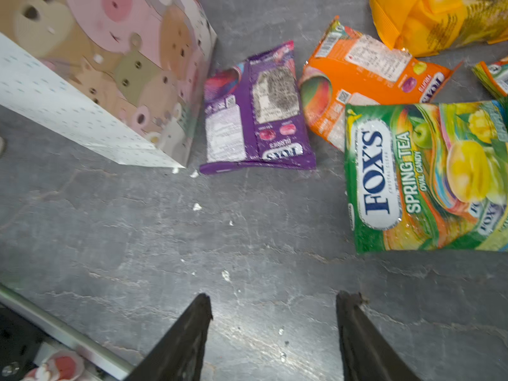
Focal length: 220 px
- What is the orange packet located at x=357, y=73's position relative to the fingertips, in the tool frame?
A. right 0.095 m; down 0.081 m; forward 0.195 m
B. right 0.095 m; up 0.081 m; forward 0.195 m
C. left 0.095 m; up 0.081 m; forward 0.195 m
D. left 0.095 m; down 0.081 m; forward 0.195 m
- B
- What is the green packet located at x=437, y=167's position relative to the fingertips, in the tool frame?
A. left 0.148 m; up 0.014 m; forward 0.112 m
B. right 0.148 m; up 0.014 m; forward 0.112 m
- B
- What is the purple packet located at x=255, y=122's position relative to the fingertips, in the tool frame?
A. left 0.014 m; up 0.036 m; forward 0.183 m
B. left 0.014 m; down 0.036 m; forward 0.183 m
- A
